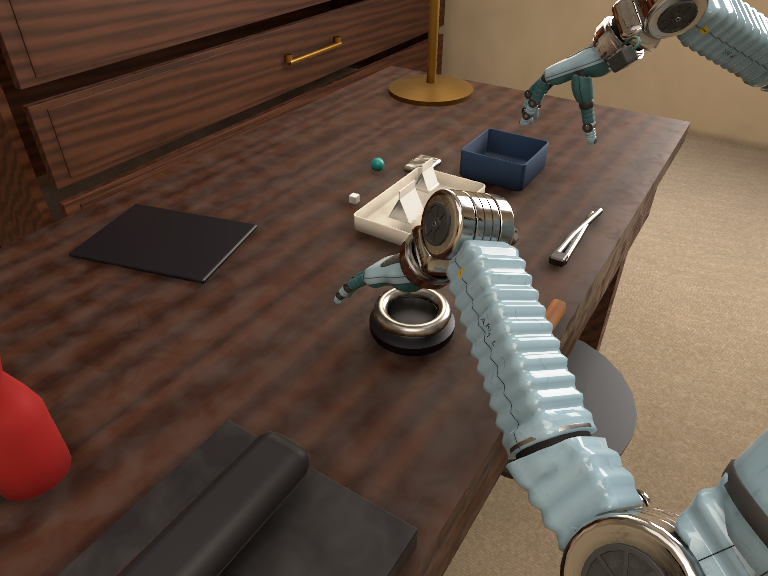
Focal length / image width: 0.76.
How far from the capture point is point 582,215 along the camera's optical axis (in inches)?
40.18

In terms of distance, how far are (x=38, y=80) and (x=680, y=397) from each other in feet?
6.66

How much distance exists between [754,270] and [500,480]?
1406 millimetres

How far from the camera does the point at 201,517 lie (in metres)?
0.47

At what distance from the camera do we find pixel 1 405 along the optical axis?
0.52 meters

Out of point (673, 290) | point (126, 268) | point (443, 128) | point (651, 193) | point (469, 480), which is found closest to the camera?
point (469, 480)

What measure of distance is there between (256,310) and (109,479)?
28.9 cm

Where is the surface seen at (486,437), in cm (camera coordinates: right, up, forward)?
(11.0, -16.1, 63.6)

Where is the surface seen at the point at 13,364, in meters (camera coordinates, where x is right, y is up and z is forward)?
(-0.455, -0.094, 0.727)

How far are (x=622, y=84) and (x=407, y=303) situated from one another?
302.2cm

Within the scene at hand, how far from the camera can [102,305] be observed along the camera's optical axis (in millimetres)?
820

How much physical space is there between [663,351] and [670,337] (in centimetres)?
8.0

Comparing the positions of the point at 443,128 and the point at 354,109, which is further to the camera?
the point at 354,109

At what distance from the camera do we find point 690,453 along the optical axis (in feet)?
4.99

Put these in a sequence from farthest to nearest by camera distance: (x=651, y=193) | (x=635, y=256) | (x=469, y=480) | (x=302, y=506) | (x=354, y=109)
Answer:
(x=635, y=256) > (x=354, y=109) > (x=651, y=193) > (x=469, y=480) > (x=302, y=506)

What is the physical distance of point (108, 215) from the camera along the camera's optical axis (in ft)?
3.35

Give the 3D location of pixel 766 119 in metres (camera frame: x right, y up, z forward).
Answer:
(1.934, 0.852, 2.989)

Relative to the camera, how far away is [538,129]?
1333mm

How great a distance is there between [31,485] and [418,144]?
951 millimetres

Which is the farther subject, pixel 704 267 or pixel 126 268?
pixel 704 267

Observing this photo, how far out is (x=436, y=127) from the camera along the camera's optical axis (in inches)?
52.87

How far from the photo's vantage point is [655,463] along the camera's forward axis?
149.5cm

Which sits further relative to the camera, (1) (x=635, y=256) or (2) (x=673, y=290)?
(1) (x=635, y=256)
